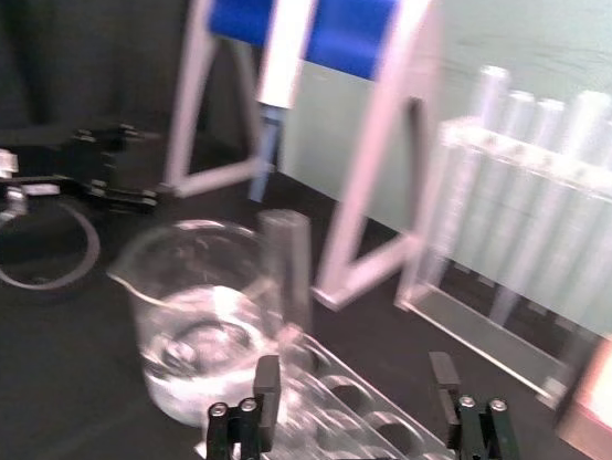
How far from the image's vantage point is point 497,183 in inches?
28.84

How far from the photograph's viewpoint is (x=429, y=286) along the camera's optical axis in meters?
0.452

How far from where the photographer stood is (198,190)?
610 millimetres

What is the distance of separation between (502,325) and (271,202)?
0.325 metres

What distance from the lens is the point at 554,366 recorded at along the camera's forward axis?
37.6cm

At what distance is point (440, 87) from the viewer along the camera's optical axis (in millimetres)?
764

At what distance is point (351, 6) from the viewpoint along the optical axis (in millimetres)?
369

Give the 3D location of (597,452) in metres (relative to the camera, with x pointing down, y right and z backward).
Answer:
(0.159, 0.208, -0.299)

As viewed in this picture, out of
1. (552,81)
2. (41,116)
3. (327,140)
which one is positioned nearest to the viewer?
(552,81)

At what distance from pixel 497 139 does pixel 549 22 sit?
0.416m

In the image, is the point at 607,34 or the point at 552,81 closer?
the point at 607,34

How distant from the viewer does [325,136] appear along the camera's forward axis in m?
0.980

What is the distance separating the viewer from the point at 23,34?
2.287ft

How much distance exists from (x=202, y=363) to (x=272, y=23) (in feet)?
1.081

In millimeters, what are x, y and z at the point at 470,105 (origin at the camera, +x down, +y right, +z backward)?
(-214, 282, -739)

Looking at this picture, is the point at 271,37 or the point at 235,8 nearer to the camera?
the point at 271,37

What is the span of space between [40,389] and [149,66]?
0.674 m
